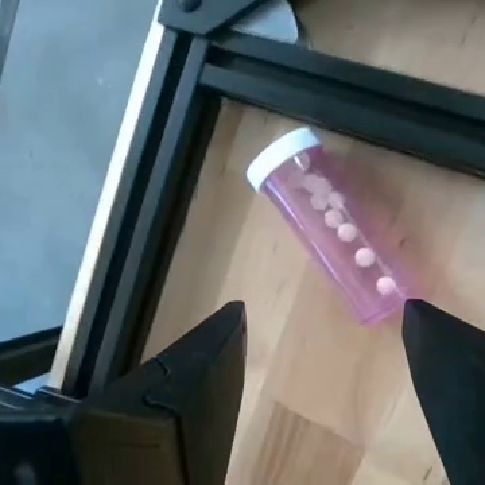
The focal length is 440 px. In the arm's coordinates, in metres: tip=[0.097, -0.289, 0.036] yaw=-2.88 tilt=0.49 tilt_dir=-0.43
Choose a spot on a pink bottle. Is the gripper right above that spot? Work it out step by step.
Pink bottle: pixel (332, 243)
Where the gripper would land: (368, 290)
Gap right in the picture ≈ -0.011 m
Gap up in the picture ≈ 0.016 m
Picture right, in the arm's axes = (cos(yaw), sin(yaw)) = (cos(-2.88), sin(-2.88)) = (-0.966, -0.259)
Picture up, in the arm's axes = (-sin(yaw), cos(yaw)) = (0.259, -0.966)
Move = gap right × picture right + gap up × picture up = -0.011 × (-0.966, -0.259) + 0.016 × (0.259, -0.966) = (0.015, -0.013) m
Goal = tip + move = (0.097, -0.289) + (0.015, -0.013) = (0.112, -0.302) m
Distance to move = √(0.015² + (-0.013)²) = 0.01985 m
Lined up (within 0.02 m)? 0.01985 < 0.02, so yes
